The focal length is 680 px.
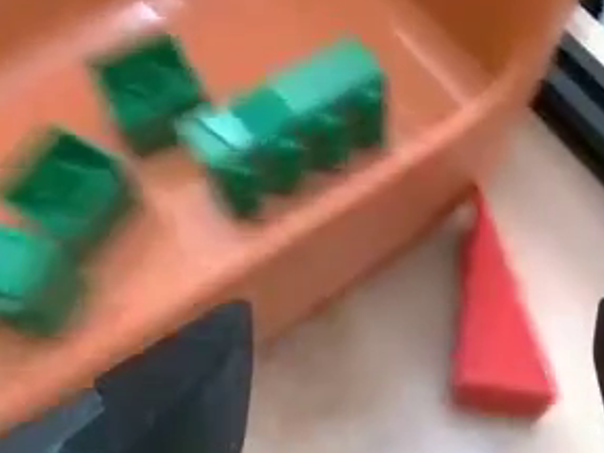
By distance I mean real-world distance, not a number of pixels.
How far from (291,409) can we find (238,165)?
73 mm

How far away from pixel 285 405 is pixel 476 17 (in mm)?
133

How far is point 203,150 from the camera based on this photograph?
204mm

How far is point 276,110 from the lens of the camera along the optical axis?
0.206 m

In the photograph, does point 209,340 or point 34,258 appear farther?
point 34,258

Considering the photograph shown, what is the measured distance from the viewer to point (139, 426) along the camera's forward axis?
6.8 centimetres

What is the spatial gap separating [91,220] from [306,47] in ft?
0.317

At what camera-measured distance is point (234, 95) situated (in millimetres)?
241

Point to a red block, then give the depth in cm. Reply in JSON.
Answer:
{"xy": [497, 333], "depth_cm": 16.5}

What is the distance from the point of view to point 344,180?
8.75 inches

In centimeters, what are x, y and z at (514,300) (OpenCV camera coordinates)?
(5.4, 1.9, 17.0)

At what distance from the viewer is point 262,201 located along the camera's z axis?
8.73 inches

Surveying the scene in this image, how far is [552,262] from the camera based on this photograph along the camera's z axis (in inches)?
7.85

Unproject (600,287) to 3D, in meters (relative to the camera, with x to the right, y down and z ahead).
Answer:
(0.088, 0.018, 0.194)

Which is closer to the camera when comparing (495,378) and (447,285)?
(495,378)

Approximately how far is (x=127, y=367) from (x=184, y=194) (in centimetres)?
14.9

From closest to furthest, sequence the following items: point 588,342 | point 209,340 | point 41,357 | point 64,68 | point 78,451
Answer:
point 78,451 → point 209,340 → point 588,342 → point 41,357 → point 64,68

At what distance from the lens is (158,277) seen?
215mm
